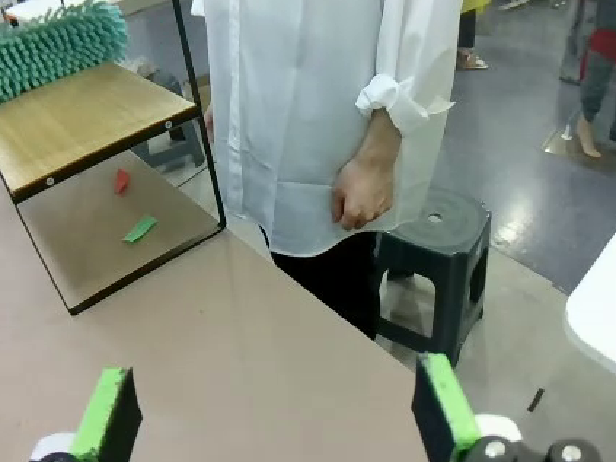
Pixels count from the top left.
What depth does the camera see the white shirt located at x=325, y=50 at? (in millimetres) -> 650
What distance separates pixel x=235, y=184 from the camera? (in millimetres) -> 836
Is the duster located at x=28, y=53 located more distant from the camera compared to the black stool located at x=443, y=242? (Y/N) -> N
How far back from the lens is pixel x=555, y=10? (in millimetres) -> 3896
